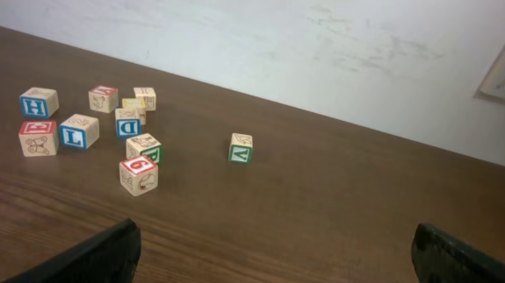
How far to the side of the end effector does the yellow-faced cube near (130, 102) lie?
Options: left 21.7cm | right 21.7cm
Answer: left 21.7cm
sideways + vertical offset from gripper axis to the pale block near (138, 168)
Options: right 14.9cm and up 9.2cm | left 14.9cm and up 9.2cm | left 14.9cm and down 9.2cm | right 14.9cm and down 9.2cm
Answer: left 14.9cm and down 9.2cm
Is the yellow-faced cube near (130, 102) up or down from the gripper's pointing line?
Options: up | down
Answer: down
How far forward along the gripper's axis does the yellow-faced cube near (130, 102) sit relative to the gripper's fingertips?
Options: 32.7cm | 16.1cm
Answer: 32.7cm
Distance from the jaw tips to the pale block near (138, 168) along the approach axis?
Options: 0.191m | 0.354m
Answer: 0.191m
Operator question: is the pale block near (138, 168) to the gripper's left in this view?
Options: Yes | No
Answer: Yes
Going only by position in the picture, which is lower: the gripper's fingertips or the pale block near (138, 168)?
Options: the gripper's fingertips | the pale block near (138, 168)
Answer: the gripper's fingertips
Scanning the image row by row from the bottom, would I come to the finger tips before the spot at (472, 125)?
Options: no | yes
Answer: yes
